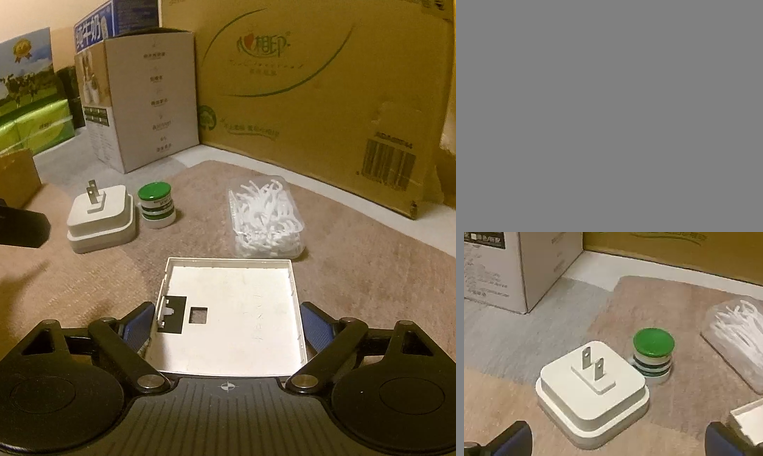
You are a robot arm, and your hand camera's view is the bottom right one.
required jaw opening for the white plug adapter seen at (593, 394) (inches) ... 2.5
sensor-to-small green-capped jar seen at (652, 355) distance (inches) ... 9.9
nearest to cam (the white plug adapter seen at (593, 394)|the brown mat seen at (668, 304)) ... white plug adapter
